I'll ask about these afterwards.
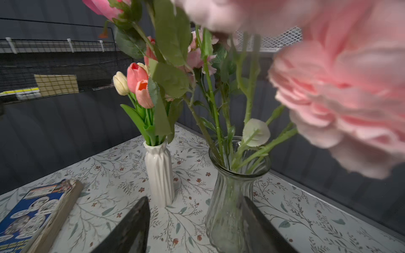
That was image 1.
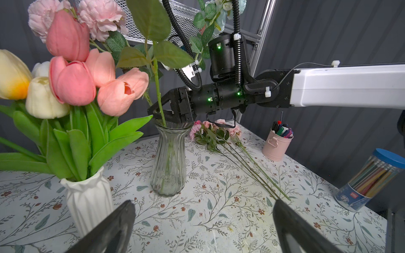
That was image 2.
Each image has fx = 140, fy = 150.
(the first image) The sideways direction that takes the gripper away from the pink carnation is left.
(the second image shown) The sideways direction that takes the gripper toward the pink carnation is left.
